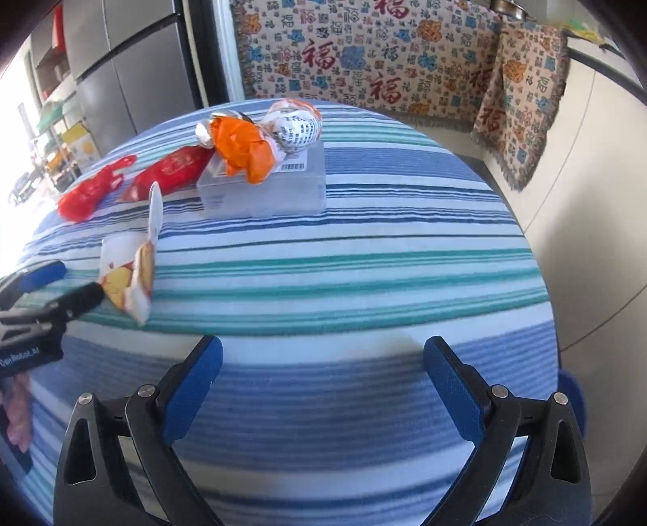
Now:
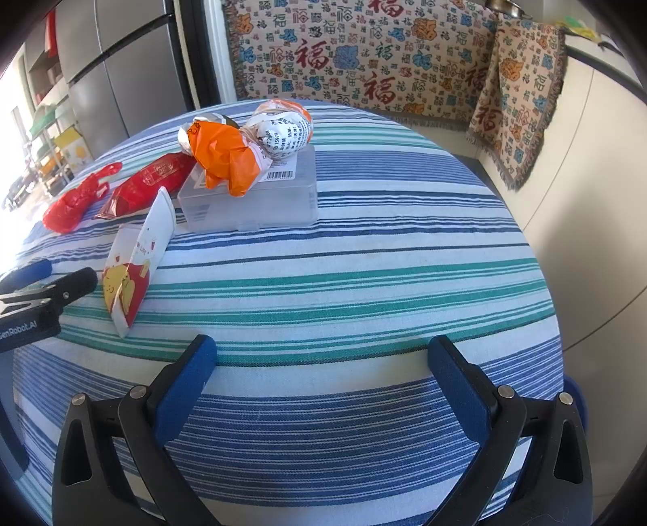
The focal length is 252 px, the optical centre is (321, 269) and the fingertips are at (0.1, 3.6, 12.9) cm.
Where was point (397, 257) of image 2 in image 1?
[399, 242]
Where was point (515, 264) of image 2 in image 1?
[509, 252]
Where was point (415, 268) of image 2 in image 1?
[415, 253]
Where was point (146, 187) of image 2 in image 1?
[165, 176]
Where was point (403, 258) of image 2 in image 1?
[404, 243]
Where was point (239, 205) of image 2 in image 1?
[254, 194]
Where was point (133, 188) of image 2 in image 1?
[153, 176]
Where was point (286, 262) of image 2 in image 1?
[296, 245]
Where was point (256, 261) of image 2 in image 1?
[269, 244]
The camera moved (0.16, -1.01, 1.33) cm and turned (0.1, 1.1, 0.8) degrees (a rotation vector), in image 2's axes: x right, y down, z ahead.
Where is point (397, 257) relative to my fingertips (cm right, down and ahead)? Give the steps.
Match in image 1: (399, 242)
Lens distortion: small
Without the rotation = (399, 242) rotated by (-0.1, -1.1, -0.8) degrees = (393, 242)
Shift in y = 242 - 257 = -15 px
Pixels from centre = 242 - 269 = -27 px
Depth = (focal length * move down - pixels from centre * move ahead) / shift = (252 * (-1.01) - (-27) * 1.33) / (-15) = (-254.52 - (-35.91)) / (-15) = -218.61 / (-15) = 14.6 cm
Right of the camera ≈ 4.6 cm
Down from the camera ≈ -0.7 cm
From the fingertips = (right, down, depth) - fingertips = (4.6, -0.7, 14.6) - (0.1, 3.6, 12.9) = (4.5, -4.3, 1.7) cm
Is that point where the fingertips would close? no
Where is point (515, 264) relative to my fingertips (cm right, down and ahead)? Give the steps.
Match in image 1: (509, 252)
Lens distortion: too large to triangulate
Estimated depth ≈ 13.7 cm
Right of the camera ≈ 13.6 cm
Down from the camera ≈ -0.4 cm
From the fingertips = (right, down, depth) - fingertips = (13.6, -0.4, 13.7) - (0.1, 3.6, 12.9) = (13.5, -4.0, 0.8) cm
Is that point where the fingertips would close? no
